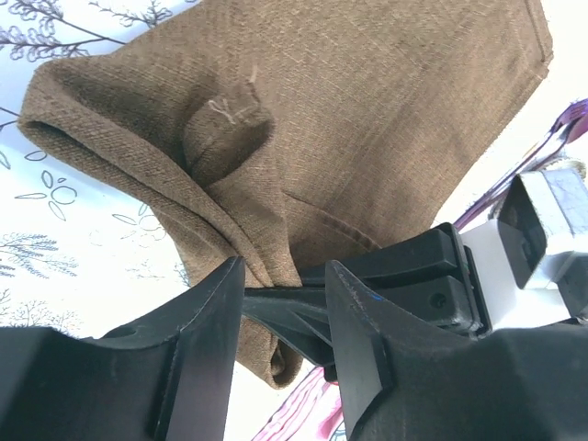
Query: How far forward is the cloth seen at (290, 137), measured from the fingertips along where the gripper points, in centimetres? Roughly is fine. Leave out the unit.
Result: 6
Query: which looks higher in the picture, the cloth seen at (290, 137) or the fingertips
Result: the cloth seen at (290, 137)
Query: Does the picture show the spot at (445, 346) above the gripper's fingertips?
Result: no
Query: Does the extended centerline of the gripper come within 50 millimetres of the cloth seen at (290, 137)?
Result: yes
